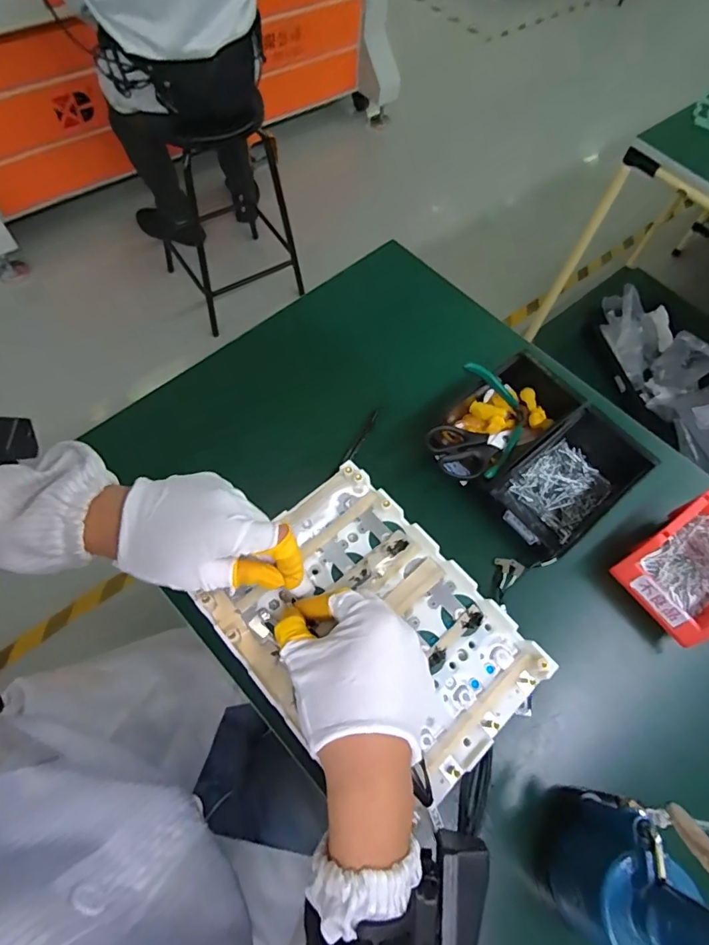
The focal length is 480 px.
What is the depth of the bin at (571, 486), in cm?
57.8
